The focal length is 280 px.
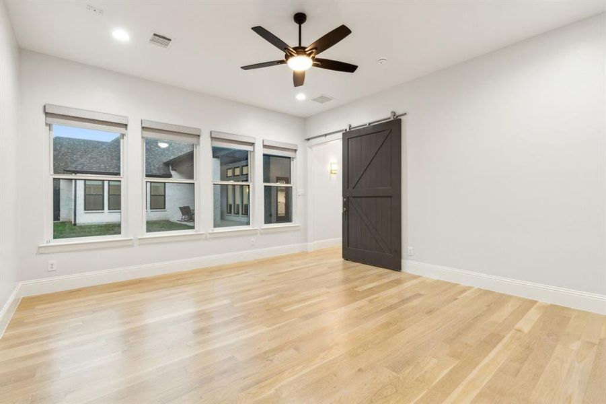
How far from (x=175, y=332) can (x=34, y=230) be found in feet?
8.74

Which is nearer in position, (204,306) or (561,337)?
(561,337)

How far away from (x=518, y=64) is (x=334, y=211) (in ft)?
15.4

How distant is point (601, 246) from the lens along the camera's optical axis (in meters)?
2.93

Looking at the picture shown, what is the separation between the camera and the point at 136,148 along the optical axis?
4.37 meters

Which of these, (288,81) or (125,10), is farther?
(288,81)

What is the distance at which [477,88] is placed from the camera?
3826mm

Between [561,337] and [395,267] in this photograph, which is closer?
[561,337]

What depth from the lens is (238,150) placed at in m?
5.67

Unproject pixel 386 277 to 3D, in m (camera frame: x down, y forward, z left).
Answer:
(1.16, 4.33, -1.29)

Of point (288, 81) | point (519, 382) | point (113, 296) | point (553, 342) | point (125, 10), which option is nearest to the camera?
point (519, 382)

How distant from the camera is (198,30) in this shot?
3189mm

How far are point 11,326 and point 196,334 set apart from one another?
6.00ft

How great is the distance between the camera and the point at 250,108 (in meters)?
5.67

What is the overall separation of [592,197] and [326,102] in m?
4.11

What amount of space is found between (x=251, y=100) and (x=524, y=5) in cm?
412

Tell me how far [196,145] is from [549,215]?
5.23 metres

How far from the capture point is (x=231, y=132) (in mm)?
5402

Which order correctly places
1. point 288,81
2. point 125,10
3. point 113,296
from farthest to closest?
point 288,81 > point 113,296 > point 125,10

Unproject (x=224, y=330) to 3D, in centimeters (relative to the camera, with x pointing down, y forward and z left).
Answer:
(118, 258, 72)

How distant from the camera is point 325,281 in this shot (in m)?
4.11

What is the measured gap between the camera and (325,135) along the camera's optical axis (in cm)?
607

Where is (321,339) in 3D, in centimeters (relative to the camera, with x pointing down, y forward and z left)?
(117, 239, -16)
